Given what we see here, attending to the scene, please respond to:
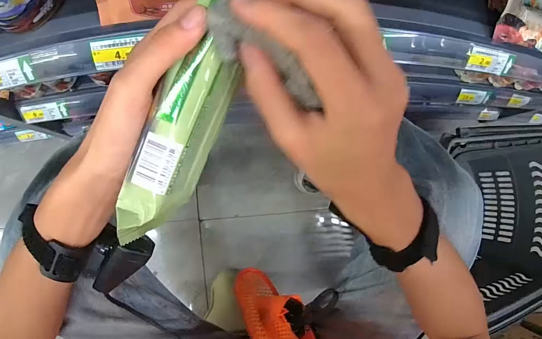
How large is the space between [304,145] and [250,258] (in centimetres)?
65.0

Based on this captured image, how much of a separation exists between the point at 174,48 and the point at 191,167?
7.6cm

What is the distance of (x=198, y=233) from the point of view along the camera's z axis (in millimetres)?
770

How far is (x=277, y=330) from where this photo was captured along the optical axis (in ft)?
1.286

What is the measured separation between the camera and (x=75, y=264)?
0.209m

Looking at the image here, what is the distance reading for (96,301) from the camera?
282 mm

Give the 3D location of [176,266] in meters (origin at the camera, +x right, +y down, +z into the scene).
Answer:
(-0.223, 0.232, 0.759)

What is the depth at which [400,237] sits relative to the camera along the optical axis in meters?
0.235

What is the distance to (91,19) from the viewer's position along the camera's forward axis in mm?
275

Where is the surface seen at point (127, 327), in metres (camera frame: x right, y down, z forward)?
(-0.150, 0.168, 0.306)

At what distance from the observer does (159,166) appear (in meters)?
0.186

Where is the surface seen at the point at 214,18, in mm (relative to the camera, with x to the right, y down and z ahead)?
(-26, -74, 152)

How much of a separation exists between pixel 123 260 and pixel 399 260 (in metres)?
0.218

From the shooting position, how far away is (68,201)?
189mm

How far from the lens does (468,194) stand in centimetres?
31.8
